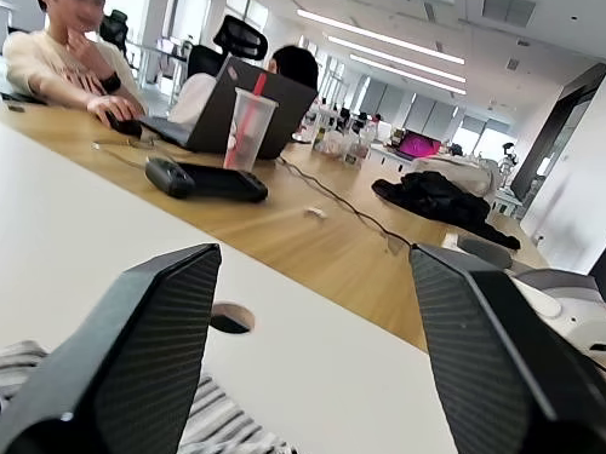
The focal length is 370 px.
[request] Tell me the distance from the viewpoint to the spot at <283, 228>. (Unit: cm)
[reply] In camera coordinates, the spot at <283, 228> has a depth of 60.4 cm.
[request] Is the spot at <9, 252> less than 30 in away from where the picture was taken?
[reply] yes
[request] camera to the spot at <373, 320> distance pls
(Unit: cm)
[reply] The depth of the spot at <373, 320> is 43.1 cm.
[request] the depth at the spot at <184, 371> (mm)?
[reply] The spot at <184, 371> sits 83 mm from the camera.
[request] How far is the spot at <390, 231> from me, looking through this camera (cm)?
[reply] Measured from the camera, the spot at <390, 231> is 81.2 cm away.
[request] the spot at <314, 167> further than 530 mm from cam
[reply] yes
